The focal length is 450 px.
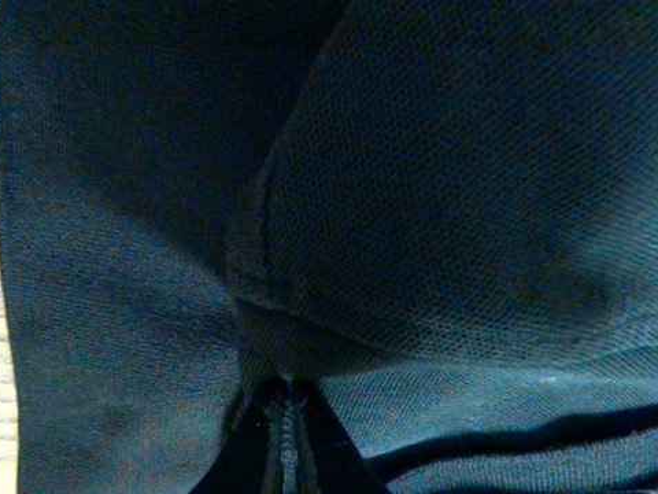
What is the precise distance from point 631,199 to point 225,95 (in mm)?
67

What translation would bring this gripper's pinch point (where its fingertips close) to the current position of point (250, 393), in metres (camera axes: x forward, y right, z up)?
(0.002, -0.008, 0.002)

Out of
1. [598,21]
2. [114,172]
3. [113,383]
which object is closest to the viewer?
[598,21]

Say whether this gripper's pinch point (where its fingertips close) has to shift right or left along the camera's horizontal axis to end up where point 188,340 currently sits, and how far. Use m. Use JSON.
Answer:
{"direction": "left", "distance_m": 0.024}

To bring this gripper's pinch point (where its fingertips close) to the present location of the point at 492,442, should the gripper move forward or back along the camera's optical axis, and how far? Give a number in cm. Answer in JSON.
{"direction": "forward", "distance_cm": 1.8}

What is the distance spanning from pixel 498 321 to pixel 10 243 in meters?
0.097

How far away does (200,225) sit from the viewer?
90mm

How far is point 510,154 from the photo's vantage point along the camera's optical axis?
0.212 ft

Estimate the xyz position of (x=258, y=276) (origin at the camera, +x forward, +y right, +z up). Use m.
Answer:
(0.073, -0.012, -0.005)

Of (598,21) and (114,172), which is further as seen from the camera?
(114,172)

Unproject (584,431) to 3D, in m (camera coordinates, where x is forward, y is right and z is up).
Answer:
(0.112, 0.061, -0.045)

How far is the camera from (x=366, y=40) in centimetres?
6.1

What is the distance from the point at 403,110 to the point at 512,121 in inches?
0.58

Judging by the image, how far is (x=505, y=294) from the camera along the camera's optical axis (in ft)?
0.225

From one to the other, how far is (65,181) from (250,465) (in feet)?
0.211

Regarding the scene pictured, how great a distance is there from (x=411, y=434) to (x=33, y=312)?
0.094m

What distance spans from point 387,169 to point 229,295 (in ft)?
0.159

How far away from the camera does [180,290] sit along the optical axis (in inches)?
3.82

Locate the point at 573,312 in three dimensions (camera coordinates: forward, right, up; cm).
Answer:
(7.3, 3.8, -1.0)

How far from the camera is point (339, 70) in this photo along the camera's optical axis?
0.063 meters

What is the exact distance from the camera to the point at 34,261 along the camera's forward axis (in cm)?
9.2

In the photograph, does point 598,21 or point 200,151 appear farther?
point 200,151

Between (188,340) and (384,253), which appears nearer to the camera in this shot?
(384,253)

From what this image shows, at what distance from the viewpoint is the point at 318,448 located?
66mm

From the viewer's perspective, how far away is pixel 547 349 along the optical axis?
73 millimetres

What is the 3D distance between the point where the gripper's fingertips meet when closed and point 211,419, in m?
0.029

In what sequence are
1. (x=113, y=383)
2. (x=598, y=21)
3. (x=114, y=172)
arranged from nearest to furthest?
1. (x=598, y=21)
2. (x=114, y=172)
3. (x=113, y=383)
